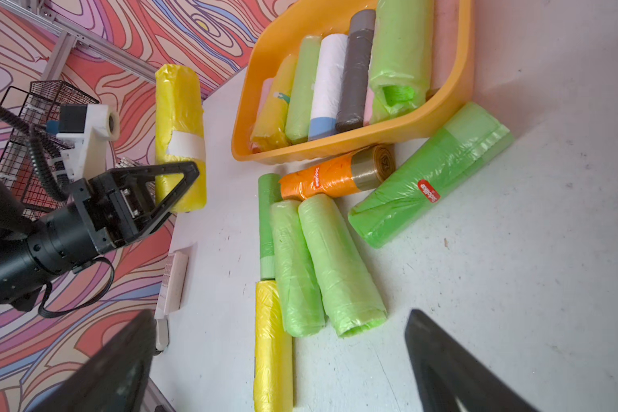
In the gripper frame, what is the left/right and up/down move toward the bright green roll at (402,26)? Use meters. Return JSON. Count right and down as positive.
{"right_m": 0.108, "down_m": -0.088}
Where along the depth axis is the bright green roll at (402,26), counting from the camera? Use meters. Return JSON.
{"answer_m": 0.242}
